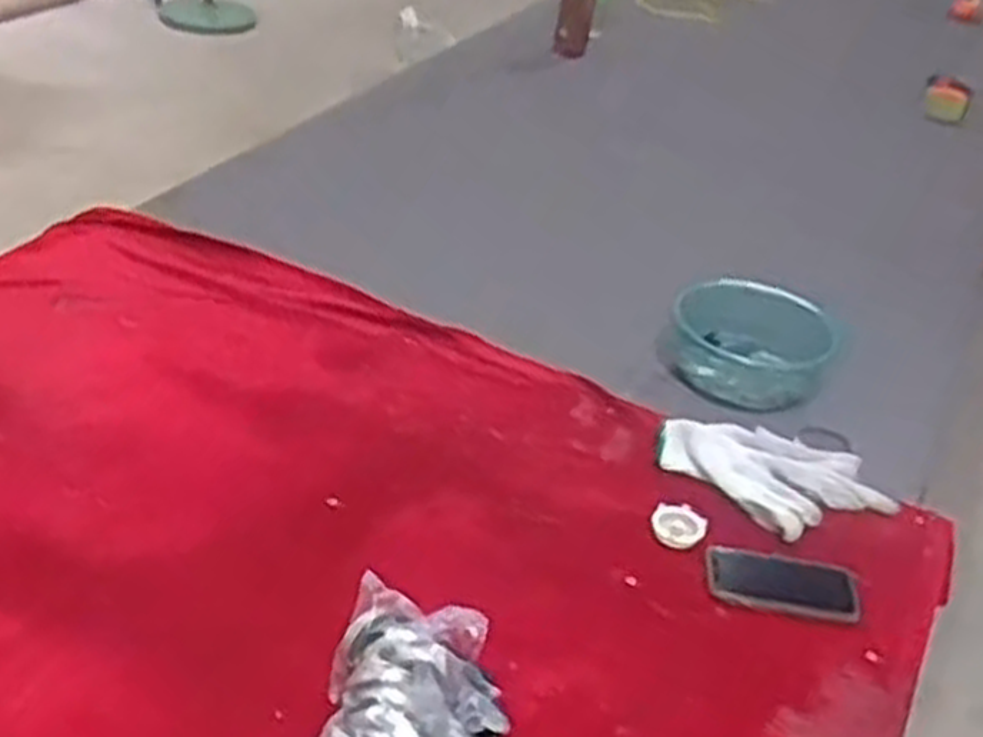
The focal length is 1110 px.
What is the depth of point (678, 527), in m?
1.191
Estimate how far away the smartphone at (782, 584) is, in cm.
112.5
